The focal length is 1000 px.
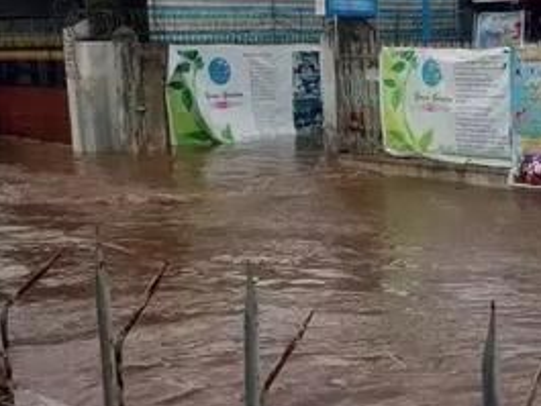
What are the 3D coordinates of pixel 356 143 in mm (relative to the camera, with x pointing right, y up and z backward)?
(1396, 962, -16308)

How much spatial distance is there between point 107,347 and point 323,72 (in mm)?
15693

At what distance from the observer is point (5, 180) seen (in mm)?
17096

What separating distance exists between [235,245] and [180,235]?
991 mm

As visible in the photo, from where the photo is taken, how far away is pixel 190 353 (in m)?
6.79

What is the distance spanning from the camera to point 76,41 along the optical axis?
20.4m

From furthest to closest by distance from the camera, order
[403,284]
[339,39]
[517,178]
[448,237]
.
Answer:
[339,39], [517,178], [448,237], [403,284]

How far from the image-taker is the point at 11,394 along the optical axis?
212 centimetres

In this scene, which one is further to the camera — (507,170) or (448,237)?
(507,170)

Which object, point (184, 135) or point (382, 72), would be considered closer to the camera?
point (382, 72)

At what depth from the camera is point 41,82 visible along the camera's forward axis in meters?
23.0

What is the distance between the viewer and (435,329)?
278 inches

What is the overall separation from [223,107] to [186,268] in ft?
35.4

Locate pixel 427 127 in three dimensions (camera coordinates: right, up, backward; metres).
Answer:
(2.25, 1.09, -14.31)

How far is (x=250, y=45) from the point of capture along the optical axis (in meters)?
20.6

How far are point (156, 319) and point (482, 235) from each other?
4.04 meters

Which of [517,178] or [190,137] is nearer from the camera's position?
[517,178]

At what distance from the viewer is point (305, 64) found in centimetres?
2110

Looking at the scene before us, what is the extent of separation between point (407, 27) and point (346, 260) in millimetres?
15068

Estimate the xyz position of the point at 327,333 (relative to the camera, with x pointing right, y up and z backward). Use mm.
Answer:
(407, -932, -7138)

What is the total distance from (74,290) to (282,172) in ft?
24.5

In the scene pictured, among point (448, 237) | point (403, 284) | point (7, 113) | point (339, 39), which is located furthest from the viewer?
point (7, 113)

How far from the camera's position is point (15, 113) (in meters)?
24.2
